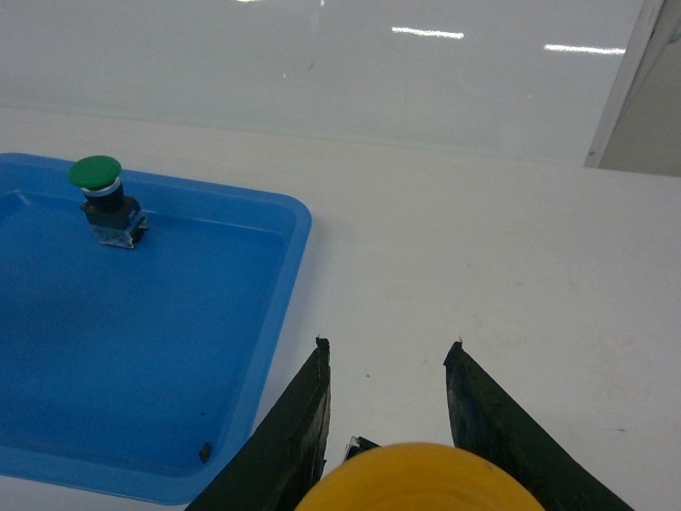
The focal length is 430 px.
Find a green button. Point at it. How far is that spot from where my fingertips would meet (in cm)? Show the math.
Where the fingertips would meet: at (385, 364), depth ~ 10.1 cm
Green button: at (93, 172), depth ~ 32.1 cm
Ahead = object depth - fingertip depth = 32.1 - 10.1 = 22.0 cm
Right of the fingertips ~ -20.1 cm
Down from the fingertips ~ -9.5 cm
Straight-line distance = sqrt(ahead**2 + right**2 + down**2) = sqrt(22.0**2 + (-20.1)**2 + (-9.5)**2) = 31.3 cm
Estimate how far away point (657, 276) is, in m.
0.40
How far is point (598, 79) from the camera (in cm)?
48.6
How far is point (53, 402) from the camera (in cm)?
28.1
